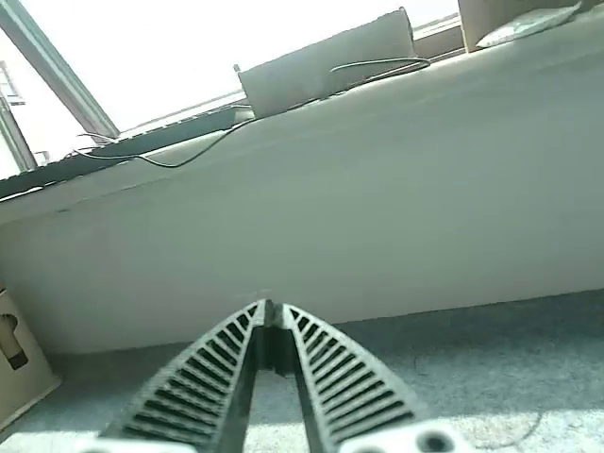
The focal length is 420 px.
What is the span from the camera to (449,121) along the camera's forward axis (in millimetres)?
422

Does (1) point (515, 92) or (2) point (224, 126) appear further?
(2) point (224, 126)

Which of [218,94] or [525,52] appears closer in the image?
[525,52]

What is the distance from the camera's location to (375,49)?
418 mm

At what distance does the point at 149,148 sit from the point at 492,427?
46.8 centimetres

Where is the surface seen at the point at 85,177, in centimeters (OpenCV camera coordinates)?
(-27.9, -6.1, 52.8)

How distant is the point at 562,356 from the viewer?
371 mm

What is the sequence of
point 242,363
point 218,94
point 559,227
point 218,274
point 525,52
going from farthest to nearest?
point 218,94
point 218,274
point 559,227
point 525,52
point 242,363

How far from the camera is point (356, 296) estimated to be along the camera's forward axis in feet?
1.708

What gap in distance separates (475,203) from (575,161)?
3.82 inches

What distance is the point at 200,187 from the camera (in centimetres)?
51.7

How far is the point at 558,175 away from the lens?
16.39 inches

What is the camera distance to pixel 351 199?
47.6cm

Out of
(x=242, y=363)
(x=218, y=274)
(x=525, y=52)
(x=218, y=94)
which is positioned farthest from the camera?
(x=218, y=94)

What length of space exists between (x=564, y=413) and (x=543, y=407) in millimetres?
15

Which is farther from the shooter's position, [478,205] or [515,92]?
[478,205]

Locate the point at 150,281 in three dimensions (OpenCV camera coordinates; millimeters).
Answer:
(-224, 76, 594)

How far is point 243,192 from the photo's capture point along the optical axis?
0.505 m

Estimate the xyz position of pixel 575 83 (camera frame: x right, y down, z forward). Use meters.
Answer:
(0.239, -0.130, 0.386)

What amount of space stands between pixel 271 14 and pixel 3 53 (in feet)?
1.501

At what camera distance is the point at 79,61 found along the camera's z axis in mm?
672

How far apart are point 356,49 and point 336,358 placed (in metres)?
0.387

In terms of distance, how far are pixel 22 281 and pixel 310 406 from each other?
725 mm
